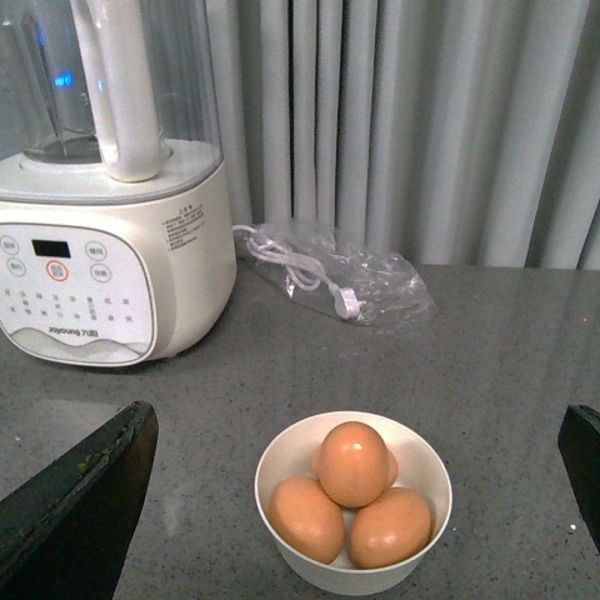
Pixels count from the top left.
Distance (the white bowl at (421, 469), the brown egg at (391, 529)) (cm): 5.6
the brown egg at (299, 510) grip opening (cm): 3.4
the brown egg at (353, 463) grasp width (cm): 4.3
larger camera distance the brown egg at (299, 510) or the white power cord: white power cord
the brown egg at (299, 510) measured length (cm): 5.2
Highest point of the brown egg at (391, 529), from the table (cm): 4.5
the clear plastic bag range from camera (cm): 59.3
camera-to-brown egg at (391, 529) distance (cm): 28.0
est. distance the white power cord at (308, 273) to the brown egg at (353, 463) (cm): 34.0
